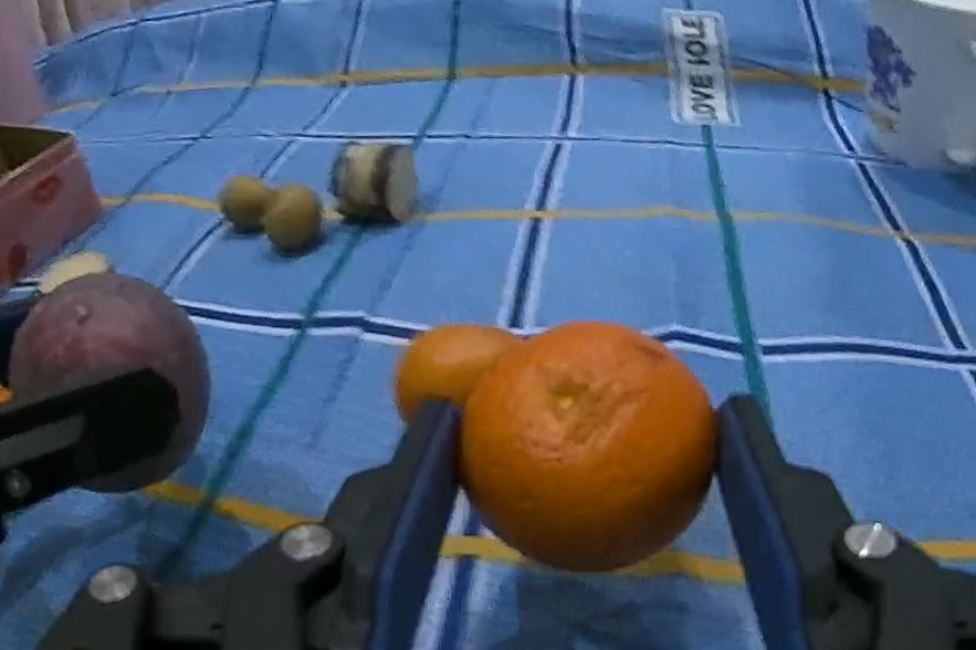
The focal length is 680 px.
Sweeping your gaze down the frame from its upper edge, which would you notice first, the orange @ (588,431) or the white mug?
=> The white mug
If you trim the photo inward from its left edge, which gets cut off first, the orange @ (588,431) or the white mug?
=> The orange
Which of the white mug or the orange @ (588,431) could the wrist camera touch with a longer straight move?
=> The white mug
